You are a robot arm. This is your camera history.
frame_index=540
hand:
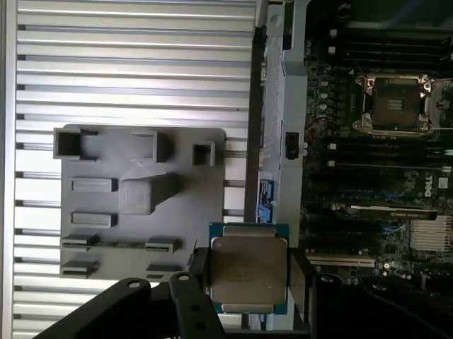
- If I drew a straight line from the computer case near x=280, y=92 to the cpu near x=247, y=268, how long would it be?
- 0.14 m
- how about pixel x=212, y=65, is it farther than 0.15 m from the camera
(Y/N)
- Y
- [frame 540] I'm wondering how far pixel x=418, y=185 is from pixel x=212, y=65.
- 0.31 m
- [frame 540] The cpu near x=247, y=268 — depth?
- 0.16 m
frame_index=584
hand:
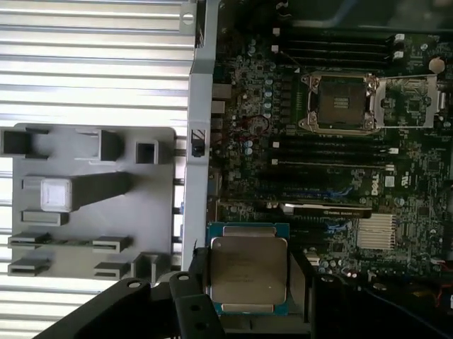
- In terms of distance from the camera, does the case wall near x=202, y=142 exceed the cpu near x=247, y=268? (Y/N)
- Y
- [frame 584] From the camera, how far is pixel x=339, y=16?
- 0.32 m
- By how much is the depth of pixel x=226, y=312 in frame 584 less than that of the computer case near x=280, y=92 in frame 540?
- 0.06 m
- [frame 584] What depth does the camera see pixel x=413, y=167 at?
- 0.35 m
